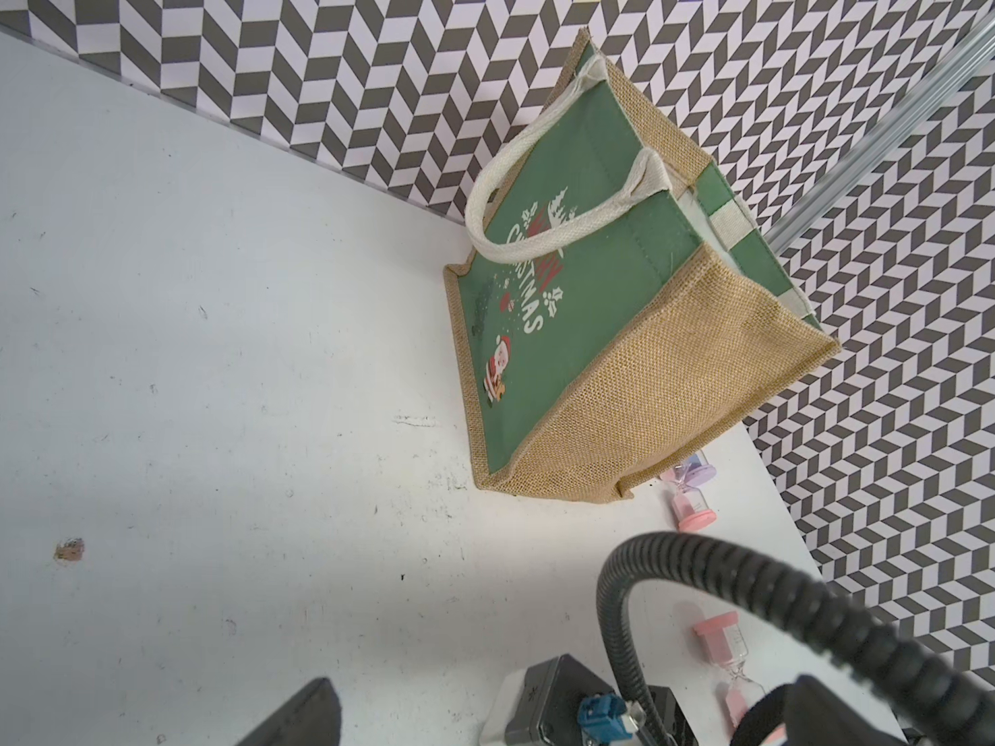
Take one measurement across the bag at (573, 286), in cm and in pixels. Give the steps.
Real span ≈ 30.5 cm
Opposite edges: (459, 367), (725, 180)
Apparent span = √((725 - 459)² + (367 - 180)²) = 325 px
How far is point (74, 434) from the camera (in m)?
0.236
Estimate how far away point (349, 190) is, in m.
0.453
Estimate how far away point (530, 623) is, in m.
0.335
